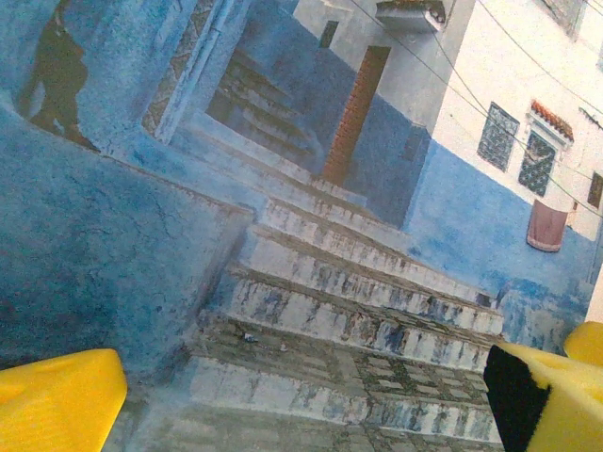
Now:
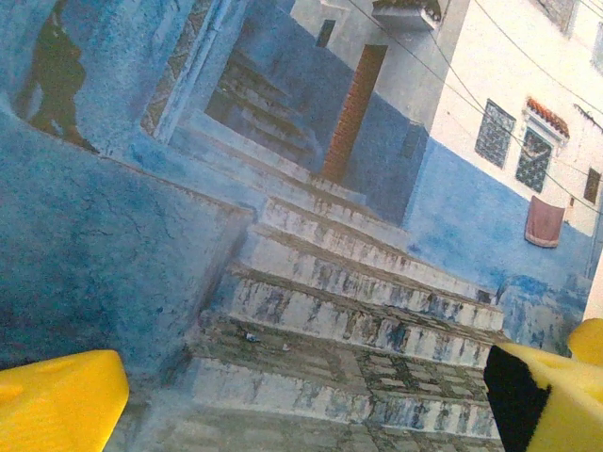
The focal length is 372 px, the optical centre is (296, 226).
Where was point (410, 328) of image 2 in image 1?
[409, 330]
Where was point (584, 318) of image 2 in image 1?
[584, 322]
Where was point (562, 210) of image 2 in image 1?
[565, 214]
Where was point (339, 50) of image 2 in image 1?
[342, 51]
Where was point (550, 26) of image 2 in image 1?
[556, 29]
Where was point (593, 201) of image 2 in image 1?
[596, 206]
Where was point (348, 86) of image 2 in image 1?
[350, 87]
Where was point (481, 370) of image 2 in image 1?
[480, 373]
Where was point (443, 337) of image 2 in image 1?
[442, 340]
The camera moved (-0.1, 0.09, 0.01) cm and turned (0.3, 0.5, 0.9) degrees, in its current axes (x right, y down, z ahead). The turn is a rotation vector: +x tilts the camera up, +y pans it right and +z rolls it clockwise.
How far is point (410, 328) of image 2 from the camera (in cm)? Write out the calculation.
Same point in image 1: (409, 330)
Lens distortion: small
Without the rotation = (409, 330) rotated by (-0.3, -0.5, -0.9) degrees = (407, 330)
Shift in x = 407 − 410 = -3 px, too small to triangulate
Estimated depth ≈ 12.8 cm
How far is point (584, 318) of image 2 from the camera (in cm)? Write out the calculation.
Same point in image 1: (584, 322)
Lens distortion: small
Without the rotation = (584, 322) rotated by (-0.3, -0.5, -0.9) degrees = (581, 319)
Shift in x = 581 − 584 = -3 px, too small to triangulate
Estimated depth ≈ 16.9 cm
